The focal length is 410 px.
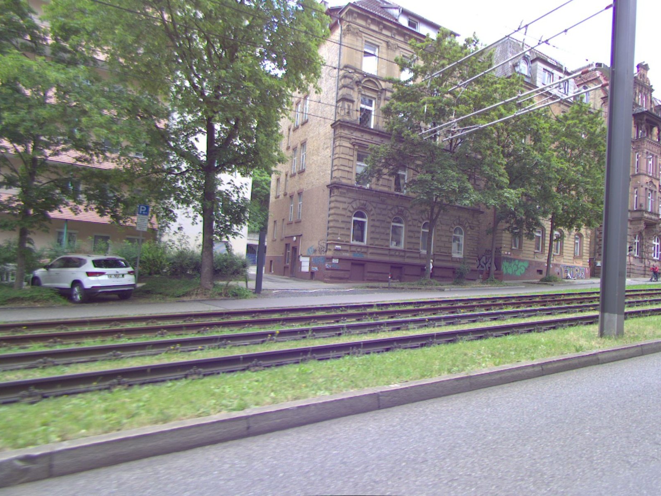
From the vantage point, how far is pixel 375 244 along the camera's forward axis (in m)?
26.6

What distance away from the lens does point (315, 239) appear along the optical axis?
27.5 metres

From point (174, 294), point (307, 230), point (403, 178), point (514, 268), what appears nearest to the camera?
point (174, 294)

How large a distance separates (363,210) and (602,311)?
774 inches

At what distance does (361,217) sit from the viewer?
32.4 meters

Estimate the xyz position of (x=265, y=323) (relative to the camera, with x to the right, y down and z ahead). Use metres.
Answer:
(-1.34, 1.49, 8.53)

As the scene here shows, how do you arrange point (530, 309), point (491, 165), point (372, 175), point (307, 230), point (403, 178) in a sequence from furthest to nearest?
point (307, 230) → point (372, 175) → point (403, 178) → point (491, 165) → point (530, 309)

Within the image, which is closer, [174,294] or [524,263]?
[174,294]

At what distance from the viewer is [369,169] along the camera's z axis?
23.0 metres

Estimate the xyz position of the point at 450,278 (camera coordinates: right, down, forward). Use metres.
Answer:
(7.36, 1.79, 24.59)

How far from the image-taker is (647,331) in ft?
22.7

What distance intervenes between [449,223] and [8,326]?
86.5 ft

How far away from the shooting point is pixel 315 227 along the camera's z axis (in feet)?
90.4

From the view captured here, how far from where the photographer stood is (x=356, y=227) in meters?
32.3

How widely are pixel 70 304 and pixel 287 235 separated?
19.3m

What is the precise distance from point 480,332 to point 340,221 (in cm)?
1848

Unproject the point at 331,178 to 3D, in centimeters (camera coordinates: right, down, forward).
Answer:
(10, -407, 2501)

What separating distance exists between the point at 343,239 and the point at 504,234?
49.3 feet

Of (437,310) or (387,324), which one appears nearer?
(387,324)

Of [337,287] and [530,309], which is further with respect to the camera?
[337,287]

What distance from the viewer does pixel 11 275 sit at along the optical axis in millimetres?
16441

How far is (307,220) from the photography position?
2880 cm

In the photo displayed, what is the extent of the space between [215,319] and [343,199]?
1737cm
